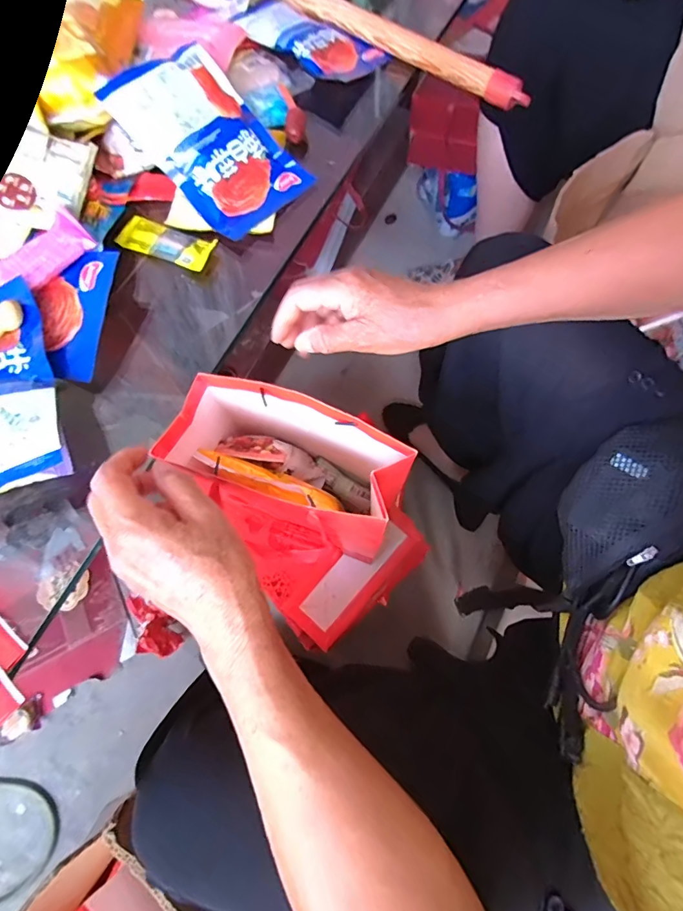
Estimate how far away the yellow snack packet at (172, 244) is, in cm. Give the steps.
Opposite edges: (119, 231), (209, 257)
Actual span ≈ 9.0 cm
Apparent span = √((209 − 119)² + (257 − 231)²) = 94 px
Focal length ≈ 440 px
Depth = focal length × actual span / apparent span = 440 × 9.0 / 94 = 42.1 cm
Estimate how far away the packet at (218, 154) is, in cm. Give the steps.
Opposite edges: (140, 63), (271, 216)
Actual span ≈ 19.4 cm
Apparent span = √((271 − 140)² + (216 − 63)²) = 201 px
Depth = focal length × actual span / apparent span = 440 × 19.4 / 201 = 42.5 cm
